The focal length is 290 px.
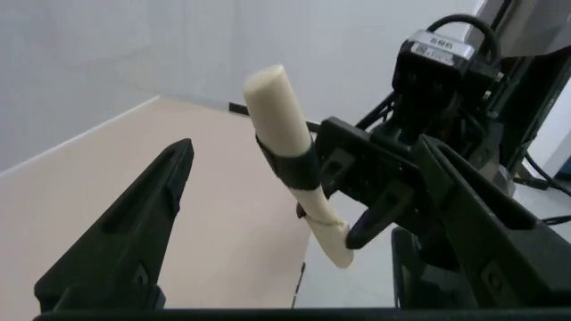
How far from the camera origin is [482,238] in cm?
8.6

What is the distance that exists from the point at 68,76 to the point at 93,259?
2.579 ft

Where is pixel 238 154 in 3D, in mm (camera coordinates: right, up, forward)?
(-121, 21, 791)

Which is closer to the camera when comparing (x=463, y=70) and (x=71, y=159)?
(x=463, y=70)

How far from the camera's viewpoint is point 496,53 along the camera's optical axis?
0.792 ft

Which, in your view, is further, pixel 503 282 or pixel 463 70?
pixel 463 70

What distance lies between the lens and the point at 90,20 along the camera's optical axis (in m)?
0.698

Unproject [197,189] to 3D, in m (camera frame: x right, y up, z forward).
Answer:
(-0.188, -0.059, 0.640)

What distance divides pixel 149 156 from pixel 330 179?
0.612 meters

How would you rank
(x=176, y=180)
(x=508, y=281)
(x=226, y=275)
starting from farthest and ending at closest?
(x=226, y=275) > (x=176, y=180) > (x=508, y=281)

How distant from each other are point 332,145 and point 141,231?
0.635 ft

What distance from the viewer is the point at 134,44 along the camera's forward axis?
2.813ft

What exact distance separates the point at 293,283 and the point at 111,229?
16.77 inches

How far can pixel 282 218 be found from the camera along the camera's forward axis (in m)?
0.598

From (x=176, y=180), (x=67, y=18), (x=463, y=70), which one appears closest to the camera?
(x=176, y=180)

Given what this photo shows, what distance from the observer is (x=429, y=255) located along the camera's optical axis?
47.4 centimetres

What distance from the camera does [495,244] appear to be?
81mm

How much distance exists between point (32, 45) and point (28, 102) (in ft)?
0.370

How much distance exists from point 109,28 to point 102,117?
0.235 m

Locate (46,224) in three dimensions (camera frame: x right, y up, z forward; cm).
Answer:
(-40.7, -10.7, 49.8)

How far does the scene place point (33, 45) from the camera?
1.919 feet

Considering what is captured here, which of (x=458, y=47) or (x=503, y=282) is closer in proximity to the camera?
(x=503, y=282)

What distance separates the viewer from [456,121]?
0.259m
